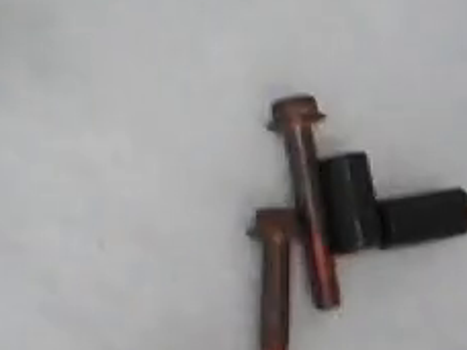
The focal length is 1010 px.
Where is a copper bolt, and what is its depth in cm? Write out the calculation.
Position in the image: (298, 113)
Opposite edges: (294, 96), (314, 304)
Apparent size = sqrt((314 - 294)**2 + (304 - 96)**2) = 209 px
True size ~ 6.7 cm
Depth = focal length * true size / apparent size = 1010 * 6.7 / 209 = 32.4 cm
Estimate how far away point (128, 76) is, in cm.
31.6
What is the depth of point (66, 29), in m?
0.31
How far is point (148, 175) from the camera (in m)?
0.32
